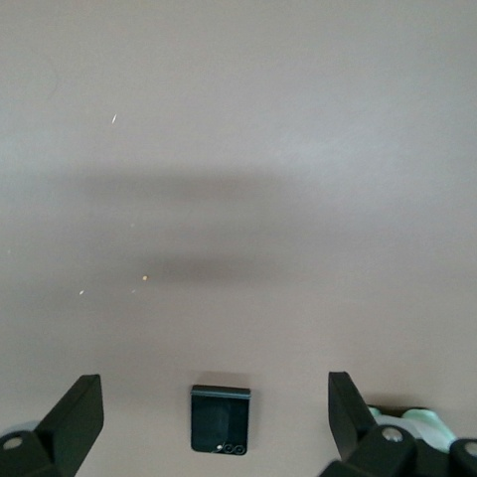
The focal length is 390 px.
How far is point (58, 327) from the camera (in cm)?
46.7
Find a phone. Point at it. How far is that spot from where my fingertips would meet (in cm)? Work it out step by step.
Where the fingertips would meet: at (215, 380), depth ≈ 16.4 cm
Phone: at (220, 418), depth ≈ 45.8 cm
Forward = object depth - fingertip depth = 45.8 - 16.4 = 29.4 cm
Right of the fingertips ≈ -1.4 cm
Down from the fingertips ≈ 15.4 cm
Distance = √(forward² + right² + down²) = √(29.4² + (-1.4)² + 15.4²) = 33.2 cm
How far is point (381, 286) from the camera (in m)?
0.427
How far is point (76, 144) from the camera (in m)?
0.424
